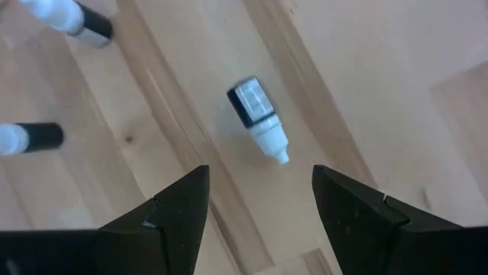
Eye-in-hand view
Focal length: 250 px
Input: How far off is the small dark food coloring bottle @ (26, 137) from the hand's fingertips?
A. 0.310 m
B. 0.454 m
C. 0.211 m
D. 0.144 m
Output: D
